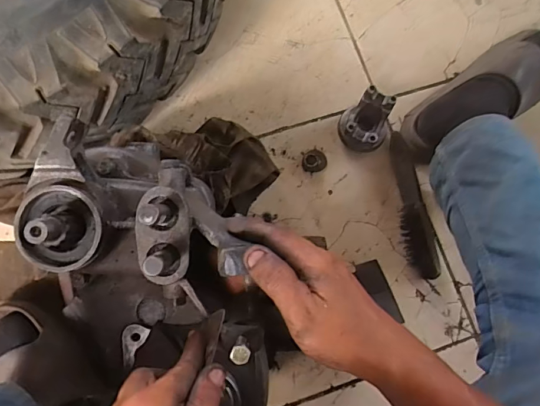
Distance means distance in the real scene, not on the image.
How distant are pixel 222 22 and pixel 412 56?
0.340 meters

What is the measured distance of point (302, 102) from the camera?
0.733 m

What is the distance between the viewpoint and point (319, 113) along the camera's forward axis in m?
0.731

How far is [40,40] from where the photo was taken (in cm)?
51.2

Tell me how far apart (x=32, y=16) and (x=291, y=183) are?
0.411 m

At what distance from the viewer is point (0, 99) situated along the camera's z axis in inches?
20.08

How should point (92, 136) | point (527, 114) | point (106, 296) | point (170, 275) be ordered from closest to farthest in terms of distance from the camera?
point (170, 275), point (106, 296), point (92, 136), point (527, 114)

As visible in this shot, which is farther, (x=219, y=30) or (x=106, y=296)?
(x=219, y=30)

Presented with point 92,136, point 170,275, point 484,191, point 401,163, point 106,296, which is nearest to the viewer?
point 170,275

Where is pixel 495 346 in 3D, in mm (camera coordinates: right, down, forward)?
(208, 132, 404)

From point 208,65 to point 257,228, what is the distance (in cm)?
47.9

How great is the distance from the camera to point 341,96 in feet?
2.432

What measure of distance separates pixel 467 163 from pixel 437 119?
0.137 m

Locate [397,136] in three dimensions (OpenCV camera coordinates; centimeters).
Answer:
(20.5, -10.8, 70.4)

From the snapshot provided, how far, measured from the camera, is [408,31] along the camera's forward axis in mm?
788

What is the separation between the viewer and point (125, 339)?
0.460 meters

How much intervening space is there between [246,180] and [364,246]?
0.212 meters

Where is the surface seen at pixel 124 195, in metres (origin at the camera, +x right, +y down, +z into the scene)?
(-0.135, -0.007, 0.407)

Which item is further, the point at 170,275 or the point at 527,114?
the point at 527,114

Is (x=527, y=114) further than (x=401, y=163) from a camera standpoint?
Yes

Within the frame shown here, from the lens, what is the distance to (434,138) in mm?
679

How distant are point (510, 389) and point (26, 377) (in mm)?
518

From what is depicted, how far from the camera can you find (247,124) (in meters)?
0.719
